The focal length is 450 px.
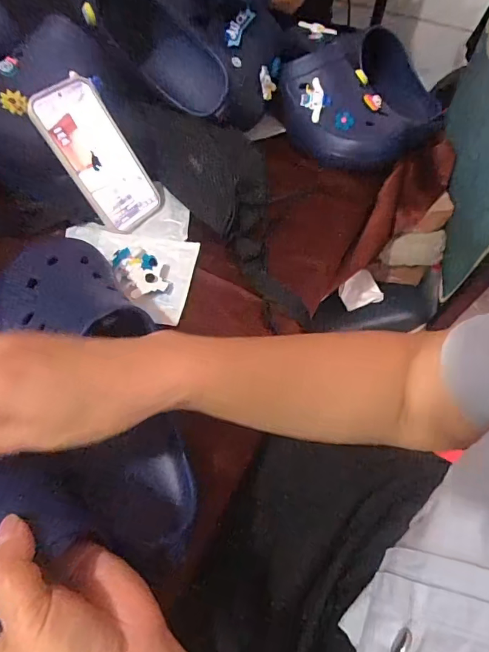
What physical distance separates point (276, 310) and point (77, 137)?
0.967 feet

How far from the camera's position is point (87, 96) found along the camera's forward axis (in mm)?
508

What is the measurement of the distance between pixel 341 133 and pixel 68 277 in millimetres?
415

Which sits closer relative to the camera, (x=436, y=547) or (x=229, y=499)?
(x=436, y=547)

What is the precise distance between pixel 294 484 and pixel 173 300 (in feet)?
0.74

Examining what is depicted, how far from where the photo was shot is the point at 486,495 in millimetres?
229

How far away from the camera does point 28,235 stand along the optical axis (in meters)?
0.53

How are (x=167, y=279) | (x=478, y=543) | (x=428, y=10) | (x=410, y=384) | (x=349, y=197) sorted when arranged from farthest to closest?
(x=428, y=10) → (x=349, y=197) → (x=167, y=279) → (x=410, y=384) → (x=478, y=543)

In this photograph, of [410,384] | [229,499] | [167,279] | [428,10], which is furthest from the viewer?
[428,10]

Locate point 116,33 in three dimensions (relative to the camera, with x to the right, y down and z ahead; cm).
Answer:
(-14.5, -33.1, 51.0)

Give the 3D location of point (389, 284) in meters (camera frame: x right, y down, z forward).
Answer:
(0.234, -0.068, 0.731)

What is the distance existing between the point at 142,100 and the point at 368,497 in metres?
0.51

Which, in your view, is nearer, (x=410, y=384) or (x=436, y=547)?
(x=436, y=547)

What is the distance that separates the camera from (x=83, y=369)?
240mm

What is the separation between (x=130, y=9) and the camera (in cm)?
50.2

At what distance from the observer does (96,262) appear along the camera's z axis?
1.458 ft

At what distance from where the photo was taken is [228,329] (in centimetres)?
48.7

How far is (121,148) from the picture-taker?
1.789ft

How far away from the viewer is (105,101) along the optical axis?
1.771 ft

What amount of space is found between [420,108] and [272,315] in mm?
435

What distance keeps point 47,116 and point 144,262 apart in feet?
0.60

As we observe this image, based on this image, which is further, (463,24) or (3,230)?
(463,24)

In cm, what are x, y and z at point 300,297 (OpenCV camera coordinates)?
(6.5, -3.4, 53.2)
